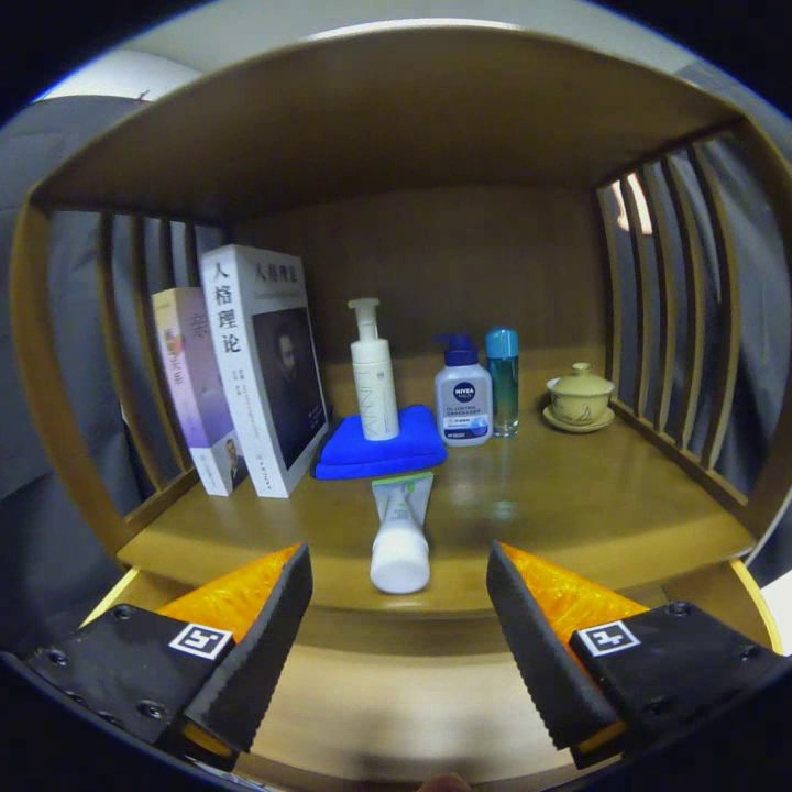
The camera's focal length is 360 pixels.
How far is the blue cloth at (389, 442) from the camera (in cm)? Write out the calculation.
True size ≈ 12.8 cm
Edge pixels: (321, 454), (438, 434)
Apparent size = sqrt((438 - 321)^2 + (454 - 434)^2) = 119 px
Distance = focal length * true size / apparent size = 360 * 12.8 / 119 = 38.7 cm
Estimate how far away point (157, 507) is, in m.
0.297
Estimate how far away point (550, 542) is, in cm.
22.9
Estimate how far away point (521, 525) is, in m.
0.256
